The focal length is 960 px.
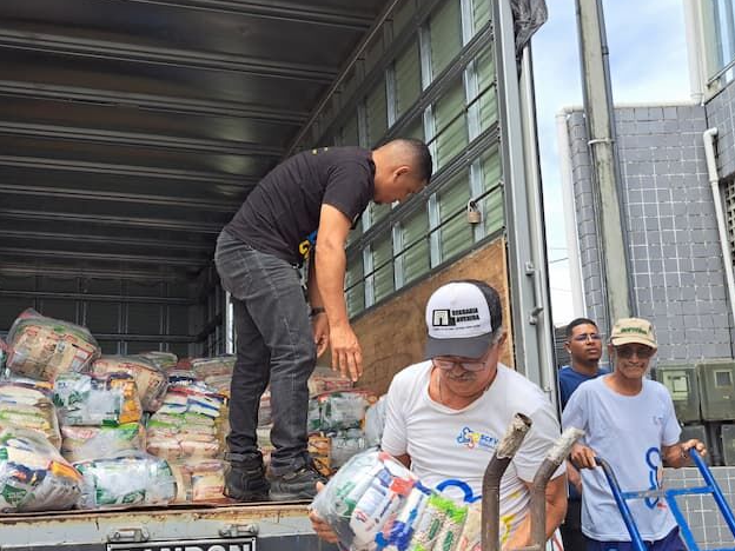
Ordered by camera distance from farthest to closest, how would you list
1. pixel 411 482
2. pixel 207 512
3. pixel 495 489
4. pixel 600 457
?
pixel 600 457
pixel 207 512
pixel 411 482
pixel 495 489

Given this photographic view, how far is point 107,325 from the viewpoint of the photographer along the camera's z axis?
27.0 feet

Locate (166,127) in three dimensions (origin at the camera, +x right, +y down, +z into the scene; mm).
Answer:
(-1329, -977, 6277)

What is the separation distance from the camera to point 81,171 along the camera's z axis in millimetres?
6761

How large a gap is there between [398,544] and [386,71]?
3815 millimetres

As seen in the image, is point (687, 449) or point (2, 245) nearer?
point (687, 449)

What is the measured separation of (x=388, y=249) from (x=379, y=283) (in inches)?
8.2

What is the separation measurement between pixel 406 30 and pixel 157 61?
1.53 meters

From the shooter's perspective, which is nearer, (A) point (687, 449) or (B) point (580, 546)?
(A) point (687, 449)

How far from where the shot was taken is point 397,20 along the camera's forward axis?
5.25 metres

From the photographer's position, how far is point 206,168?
6866 mm

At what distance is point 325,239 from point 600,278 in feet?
13.6

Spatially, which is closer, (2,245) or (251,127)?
(251,127)

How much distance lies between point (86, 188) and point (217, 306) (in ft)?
4.75

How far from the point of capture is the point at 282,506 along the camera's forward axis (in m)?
2.90

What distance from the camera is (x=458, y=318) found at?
2.17m

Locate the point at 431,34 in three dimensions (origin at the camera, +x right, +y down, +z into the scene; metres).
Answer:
(0.32, -1.20, 4.83)

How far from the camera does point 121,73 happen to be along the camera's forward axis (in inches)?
225

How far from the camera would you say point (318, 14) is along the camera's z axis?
532cm

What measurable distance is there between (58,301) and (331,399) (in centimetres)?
446

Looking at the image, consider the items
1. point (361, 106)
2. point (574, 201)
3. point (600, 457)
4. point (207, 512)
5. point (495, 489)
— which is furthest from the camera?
point (574, 201)

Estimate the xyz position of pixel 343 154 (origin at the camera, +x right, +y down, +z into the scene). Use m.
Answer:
(-0.09, -0.45, 3.60)

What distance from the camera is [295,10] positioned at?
5250 millimetres
